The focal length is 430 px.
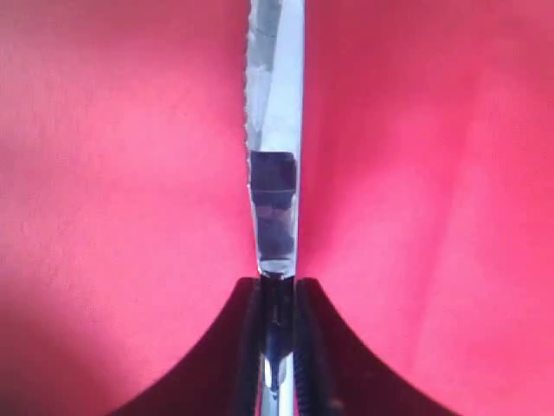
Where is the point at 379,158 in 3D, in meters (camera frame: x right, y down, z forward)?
(0.033, -0.010, 0.135)

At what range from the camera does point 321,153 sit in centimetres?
13.3

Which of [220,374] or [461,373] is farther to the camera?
[461,373]

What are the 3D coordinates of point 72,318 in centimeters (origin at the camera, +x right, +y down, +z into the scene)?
(-6.4, 4.0, 13.5)

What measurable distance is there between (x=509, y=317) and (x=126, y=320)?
12.5cm

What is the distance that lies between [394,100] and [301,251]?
0.056 meters

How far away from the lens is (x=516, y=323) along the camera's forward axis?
143 millimetres

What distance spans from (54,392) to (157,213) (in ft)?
0.215

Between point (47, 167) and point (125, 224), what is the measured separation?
0.093 feet

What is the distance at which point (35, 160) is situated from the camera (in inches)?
5.09

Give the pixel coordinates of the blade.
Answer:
(275, 130)

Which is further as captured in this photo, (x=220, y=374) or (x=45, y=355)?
(x=45, y=355)

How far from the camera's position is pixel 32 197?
0.131 meters

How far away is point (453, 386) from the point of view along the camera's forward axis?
144 mm

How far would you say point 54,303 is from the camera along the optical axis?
135 millimetres

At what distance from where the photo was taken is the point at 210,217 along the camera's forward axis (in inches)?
5.34

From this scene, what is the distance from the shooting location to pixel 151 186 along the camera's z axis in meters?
0.133
